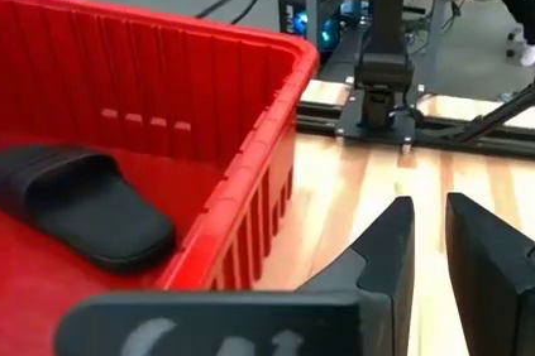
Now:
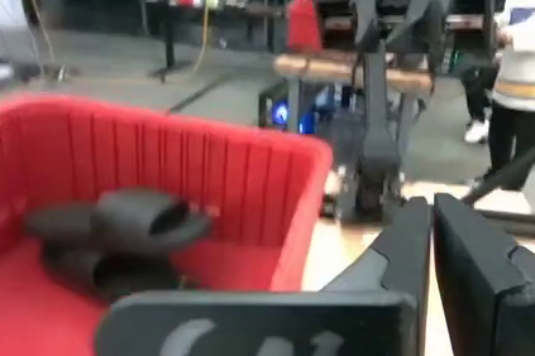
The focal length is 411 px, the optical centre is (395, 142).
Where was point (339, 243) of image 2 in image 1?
[341, 164]
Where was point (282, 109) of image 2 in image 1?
[303, 16]
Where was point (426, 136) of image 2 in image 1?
[460, 47]
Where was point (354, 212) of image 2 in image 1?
[360, 129]
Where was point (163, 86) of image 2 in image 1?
out of view
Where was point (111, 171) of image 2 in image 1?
[54, 74]
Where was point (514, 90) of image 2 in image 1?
out of view
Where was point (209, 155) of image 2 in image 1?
[165, 55]
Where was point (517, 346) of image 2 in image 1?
on the gripper
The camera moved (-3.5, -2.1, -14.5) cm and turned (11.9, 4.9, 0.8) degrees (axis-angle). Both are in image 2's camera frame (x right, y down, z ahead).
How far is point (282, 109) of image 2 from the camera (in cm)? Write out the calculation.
In image 1: (303, 16)
Lens distortion: small
Corrected for the turn = (303, 16) rotated by (-11.9, -4.9, -0.8) degrees = (269, 105)
Parallax in x = 269 - 282 = -13 px
Pixels from centre = 269 - 395 = -126 px
Depth = (focal length · move right - pixels from centre · move ahead) / parallax = (411 · (-3.5) - (-126) · (-14.5)) / (-13) = (-1438.5 - 1827) / (-13) = -3265.5 / (-13) = 251.2 cm
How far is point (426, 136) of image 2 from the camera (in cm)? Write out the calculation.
In image 1: (460, 47)
Lens distortion: small
Corrected for the turn = (460, 47) rotated by (-11.9, -4.9, -0.8) degrees = (422, 134)
Parallax in x = 422 - 426 = -4 px, too small to triangulate
Depth by eye ≈ 350.9 cm
